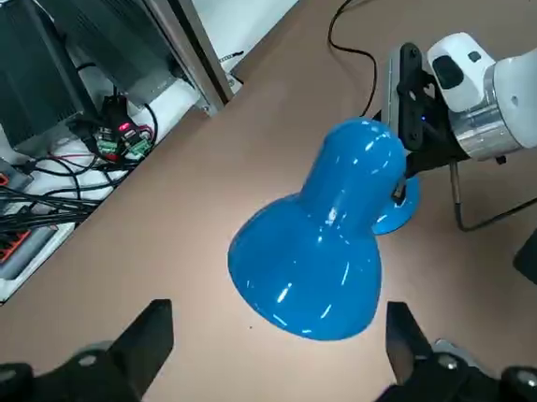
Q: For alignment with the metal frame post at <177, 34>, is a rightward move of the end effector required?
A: No.
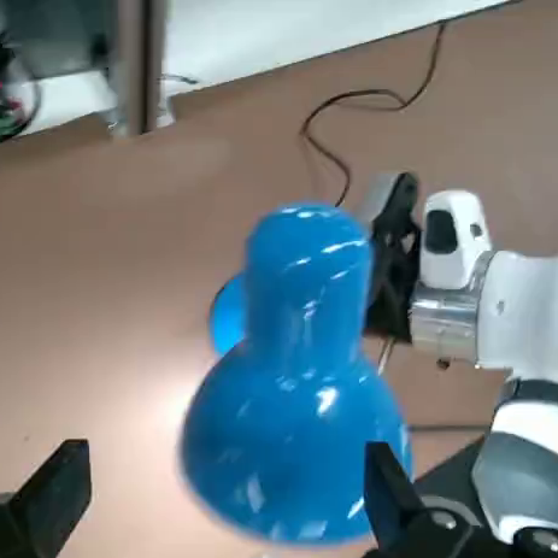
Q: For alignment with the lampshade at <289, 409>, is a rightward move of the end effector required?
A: Yes.
